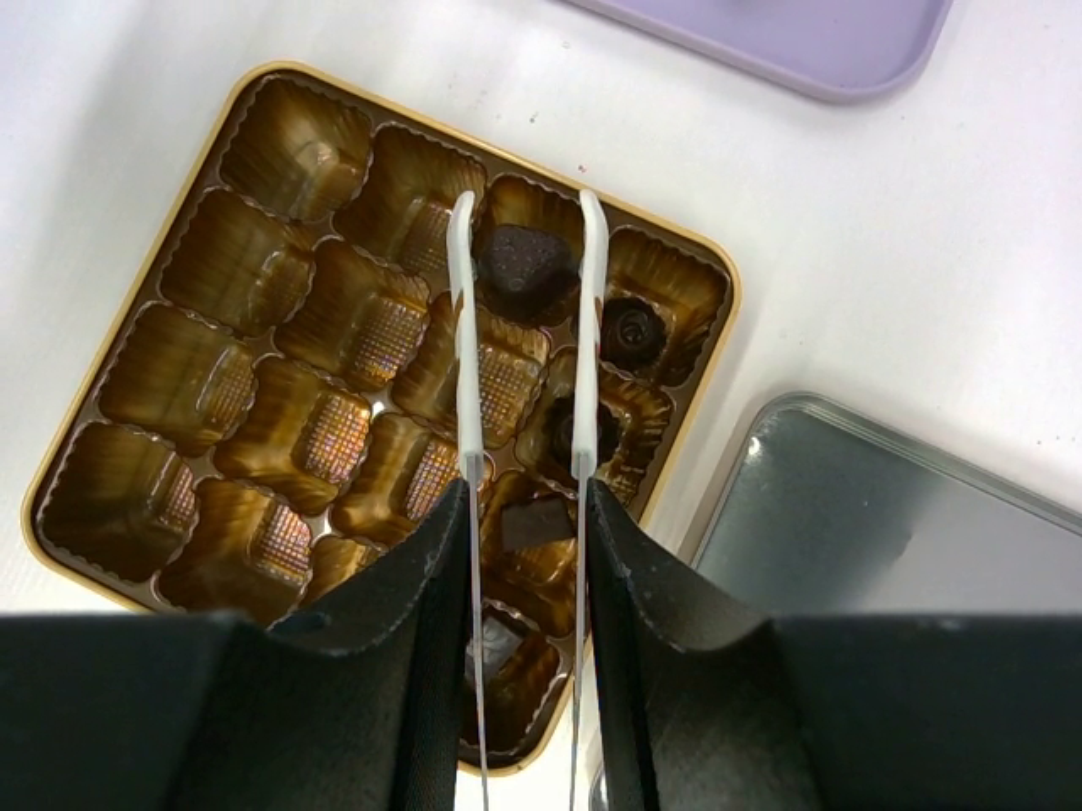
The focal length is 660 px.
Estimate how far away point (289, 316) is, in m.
0.217
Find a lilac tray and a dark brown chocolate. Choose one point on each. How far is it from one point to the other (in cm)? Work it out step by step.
Lilac tray: at (829, 49), depth ≈ 27.2 cm
Dark brown chocolate: at (538, 522), depth ≈ 21.7 cm
Offset across the image ≈ 22.2 cm
Depth offset = 27.2 - 21.7 = 5.5 cm
Total distance = sqrt(offset across the image^2 + depth offset^2) = sqrt(22.2^2 + 5.5^2) = 22.9 cm
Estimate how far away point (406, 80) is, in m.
0.275
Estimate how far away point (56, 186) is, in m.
0.273
